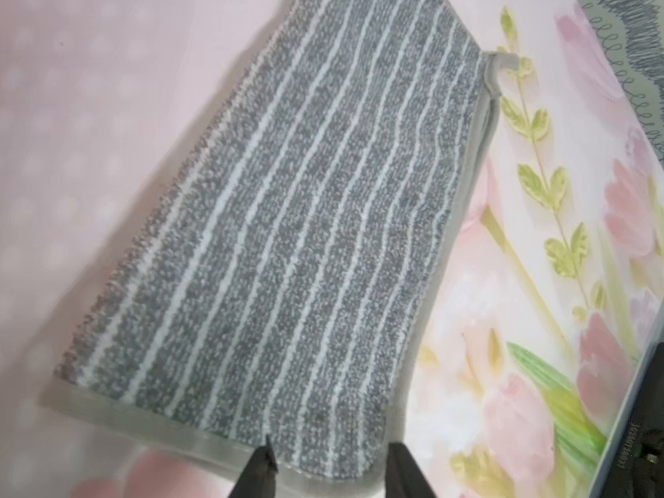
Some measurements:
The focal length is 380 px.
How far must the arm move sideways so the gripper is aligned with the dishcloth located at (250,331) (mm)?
The TCP must translate sideways to align with the dishcloth located at (250,331), by 31 mm to the left.
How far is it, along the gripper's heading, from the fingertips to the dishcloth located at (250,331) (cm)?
Projected onto the approach axis, the distance from the fingertips to the dishcloth located at (250,331) comes to 5.1 cm.
